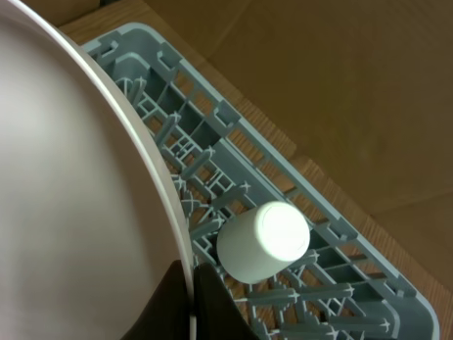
Question: What is the true 3D distance from the white cup at (265, 244) to the pale pink plate at (9, 203), in centimetres?
Answer: 22.2

Question: check: width of the white cup at (265, 244) < 5 centimetres? Yes or no?
Answer: No.

Question: When you look at this photo, can you tell me which of the two, the white cup at (265, 244) or the pale pink plate at (9, 203), is positioned farther away from the camera that took it?
Answer: white cup

